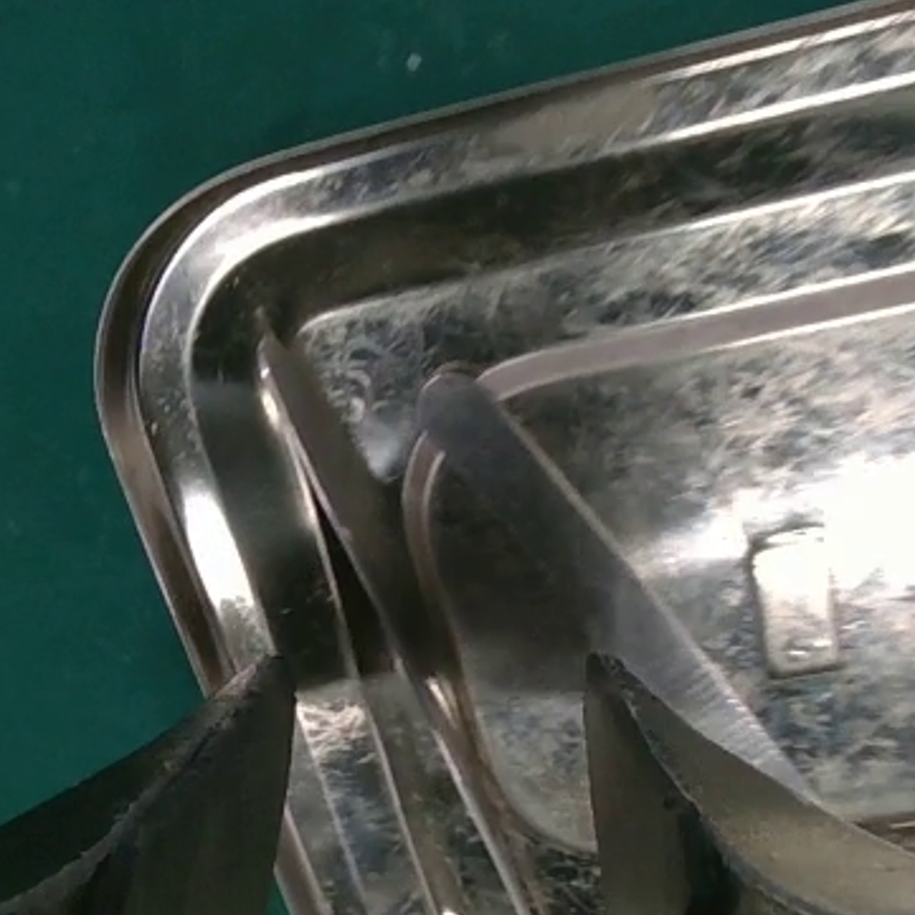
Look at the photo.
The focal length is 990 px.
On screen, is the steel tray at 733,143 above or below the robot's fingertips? above
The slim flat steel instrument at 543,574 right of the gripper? yes
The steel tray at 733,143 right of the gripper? yes
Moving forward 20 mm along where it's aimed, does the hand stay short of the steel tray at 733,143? yes
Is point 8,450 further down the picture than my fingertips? no
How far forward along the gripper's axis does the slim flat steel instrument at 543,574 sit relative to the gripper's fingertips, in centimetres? 1.6 cm
